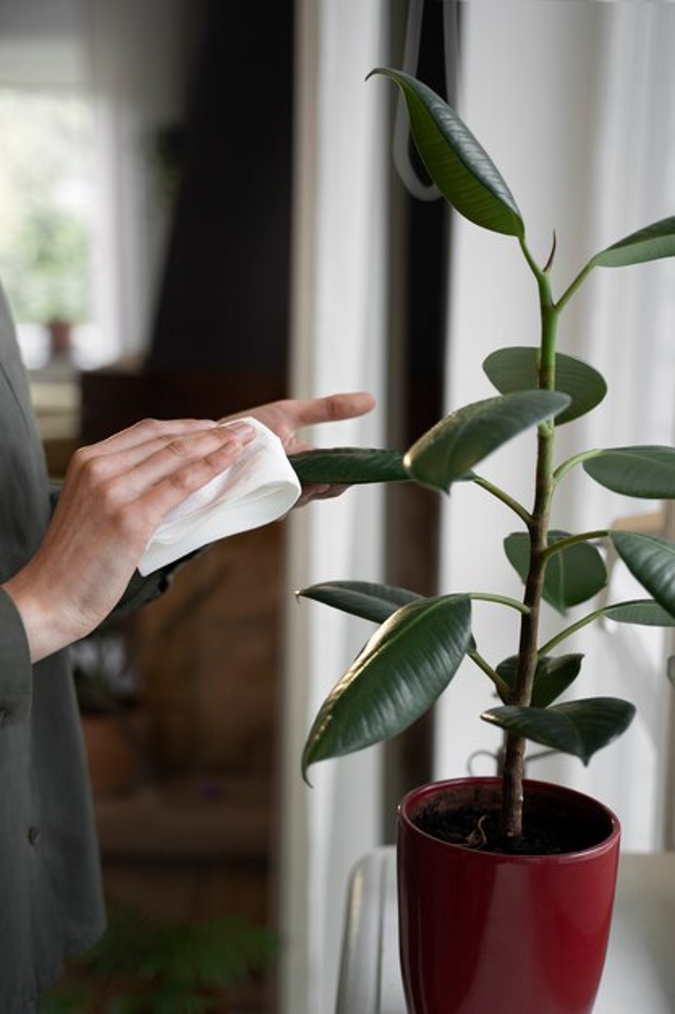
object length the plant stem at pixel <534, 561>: 0.40 meters
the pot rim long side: 0.15 meters
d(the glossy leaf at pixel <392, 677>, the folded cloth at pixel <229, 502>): 0.29 meters
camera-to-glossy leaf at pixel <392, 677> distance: 1.18 meters
